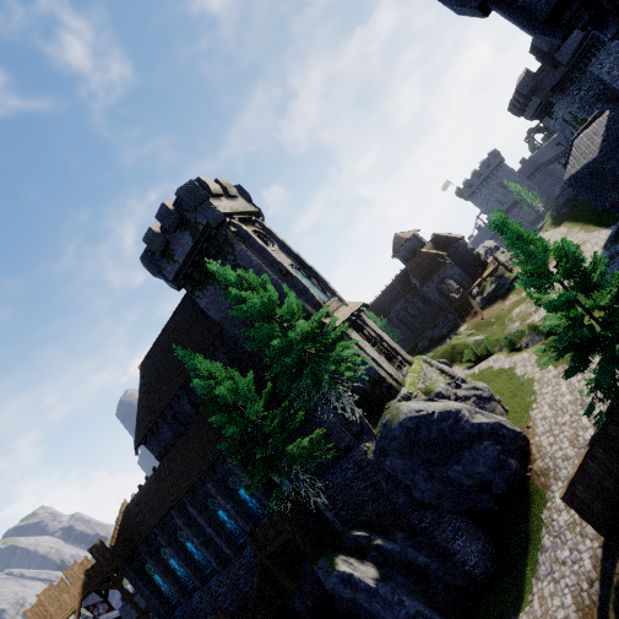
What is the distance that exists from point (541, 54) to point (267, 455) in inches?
1329

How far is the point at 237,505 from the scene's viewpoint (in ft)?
92.8

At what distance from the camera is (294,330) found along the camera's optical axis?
19.3 metres

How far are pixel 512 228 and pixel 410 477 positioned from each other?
12546 millimetres

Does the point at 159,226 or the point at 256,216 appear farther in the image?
the point at 256,216

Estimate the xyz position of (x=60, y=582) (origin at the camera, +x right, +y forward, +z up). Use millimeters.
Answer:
(-19298, 31012, -21032)

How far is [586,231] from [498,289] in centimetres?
1191

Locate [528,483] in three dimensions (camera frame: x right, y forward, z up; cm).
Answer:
(1039, 1940, -821)

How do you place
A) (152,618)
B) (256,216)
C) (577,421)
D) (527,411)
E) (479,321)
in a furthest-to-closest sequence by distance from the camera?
(152,618) → (479,321) → (256,216) → (527,411) → (577,421)

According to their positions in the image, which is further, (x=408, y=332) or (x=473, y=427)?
(x=408, y=332)

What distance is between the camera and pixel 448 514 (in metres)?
21.2

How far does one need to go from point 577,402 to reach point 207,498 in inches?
964

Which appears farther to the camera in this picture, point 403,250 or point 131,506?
point 403,250

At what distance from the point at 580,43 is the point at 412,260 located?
123ft

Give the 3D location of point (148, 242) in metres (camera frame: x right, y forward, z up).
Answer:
(-11.80, 28.18, 4.99)

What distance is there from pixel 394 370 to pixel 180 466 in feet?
58.3

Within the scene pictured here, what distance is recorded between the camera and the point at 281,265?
2709cm

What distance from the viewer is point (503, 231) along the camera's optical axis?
54.2 feet

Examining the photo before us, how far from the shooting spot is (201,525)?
30152 mm

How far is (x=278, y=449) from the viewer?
2203 centimetres

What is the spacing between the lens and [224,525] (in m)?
29.3

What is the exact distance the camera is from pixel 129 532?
3435cm

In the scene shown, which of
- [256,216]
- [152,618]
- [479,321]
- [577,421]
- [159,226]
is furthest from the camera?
[152,618]
